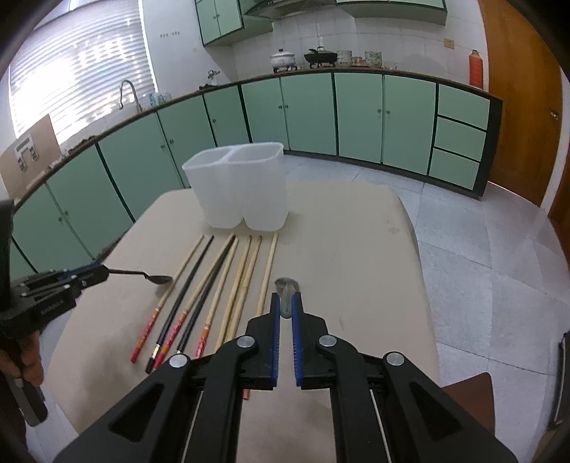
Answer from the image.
camera to the point at 165,99 distance pls
Roughly is fine.
Answer: around 1515mm
Which is nearer to the camera, would you say: the point at 163,305 or the point at 126,390?
Answer: the point at 126,390
Does the camera see the point at 241,204 at a greater distance than the point at 200,81? Answer yes or no.
Answer: no
Say how far the point at 126,390 is from the point at 335,177. Roughly is fine.
Answer: around 1560mm
Would you say the point at 267,230 or the point at 335,177 is farther from the camera?
Answer: the point at 335,177
